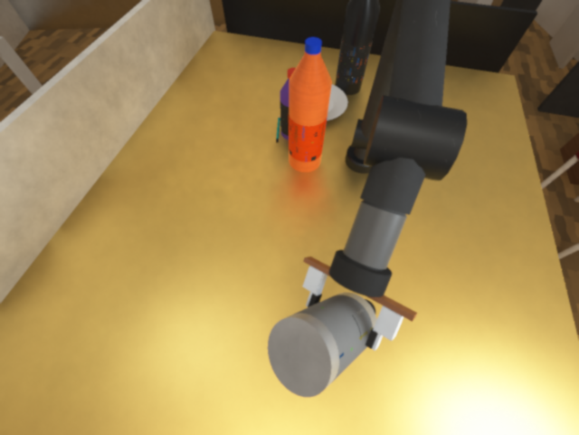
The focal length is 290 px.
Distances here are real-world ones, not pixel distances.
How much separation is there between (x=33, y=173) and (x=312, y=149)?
0.595 meters

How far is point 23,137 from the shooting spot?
0.554 m

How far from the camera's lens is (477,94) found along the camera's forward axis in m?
0.941

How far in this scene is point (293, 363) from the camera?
0.257m

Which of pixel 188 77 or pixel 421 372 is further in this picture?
pixel 188 77

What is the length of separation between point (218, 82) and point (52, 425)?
94.8 cm

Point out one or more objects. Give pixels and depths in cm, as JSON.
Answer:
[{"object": "bottle", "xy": [319, 343], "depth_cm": 24.2}]

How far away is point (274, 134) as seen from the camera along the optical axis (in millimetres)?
838

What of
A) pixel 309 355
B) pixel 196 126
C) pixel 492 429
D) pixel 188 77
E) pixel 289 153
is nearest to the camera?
pixel 309 355

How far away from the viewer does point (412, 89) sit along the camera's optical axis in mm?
272

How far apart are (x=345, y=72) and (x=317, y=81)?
0.387 meters

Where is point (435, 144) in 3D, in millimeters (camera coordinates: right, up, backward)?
(127, 63, -250)

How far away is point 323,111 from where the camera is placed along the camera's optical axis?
2.007ft

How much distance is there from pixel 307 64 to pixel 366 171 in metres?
0.319

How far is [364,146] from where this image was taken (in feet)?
2.281

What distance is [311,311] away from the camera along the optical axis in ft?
0.902

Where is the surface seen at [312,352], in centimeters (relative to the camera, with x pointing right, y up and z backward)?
(2.0, -11.5, -24.6)

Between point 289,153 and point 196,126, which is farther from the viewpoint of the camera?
point 196,126
